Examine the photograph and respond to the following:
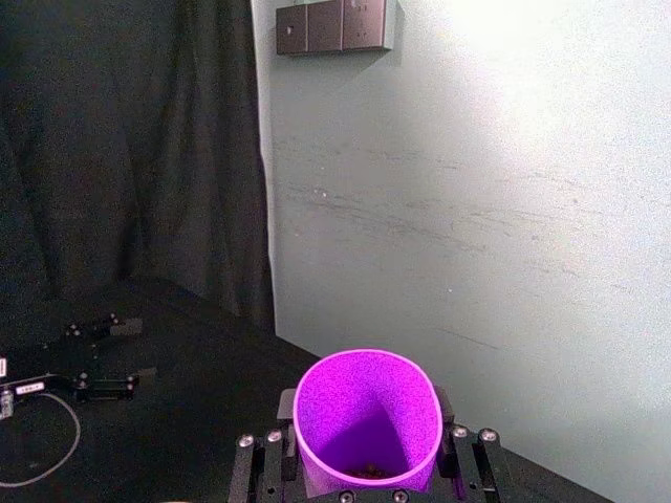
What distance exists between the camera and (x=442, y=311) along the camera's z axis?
0.824 meters

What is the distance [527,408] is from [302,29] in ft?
2.776

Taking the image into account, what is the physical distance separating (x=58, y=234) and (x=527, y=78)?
2.892ft

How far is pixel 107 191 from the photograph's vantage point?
836 millimetres

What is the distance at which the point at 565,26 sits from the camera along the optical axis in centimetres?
58.3

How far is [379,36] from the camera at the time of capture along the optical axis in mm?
719

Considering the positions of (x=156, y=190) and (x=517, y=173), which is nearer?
(x=517, y=173)

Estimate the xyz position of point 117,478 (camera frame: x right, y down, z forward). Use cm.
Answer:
(-22.9, 23.9, 43.1)

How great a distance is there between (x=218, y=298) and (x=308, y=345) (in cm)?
26.8

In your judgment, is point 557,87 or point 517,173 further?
point 517,173

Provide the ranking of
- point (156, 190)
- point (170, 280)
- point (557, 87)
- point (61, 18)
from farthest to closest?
point (170, 280) > point (156, 190) > point (61, 18) > point (557, 87)

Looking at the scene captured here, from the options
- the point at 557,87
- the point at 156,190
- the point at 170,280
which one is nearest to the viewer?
the point at 557,87

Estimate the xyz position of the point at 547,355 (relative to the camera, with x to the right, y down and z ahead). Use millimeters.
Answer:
(373, 181, 717)

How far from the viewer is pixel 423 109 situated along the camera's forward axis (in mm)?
743

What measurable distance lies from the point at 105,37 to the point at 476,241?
784 mm

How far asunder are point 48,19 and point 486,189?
80.7cm

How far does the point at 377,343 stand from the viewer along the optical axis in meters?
0.950

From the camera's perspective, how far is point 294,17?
0.813 meters

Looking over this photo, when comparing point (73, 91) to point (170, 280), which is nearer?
point (73, 91)

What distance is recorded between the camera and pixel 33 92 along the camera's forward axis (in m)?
0.715

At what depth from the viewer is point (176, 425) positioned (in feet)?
1.644

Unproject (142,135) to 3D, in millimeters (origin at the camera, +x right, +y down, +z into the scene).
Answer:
(-401, -243, 853)

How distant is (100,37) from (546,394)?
1.048 m
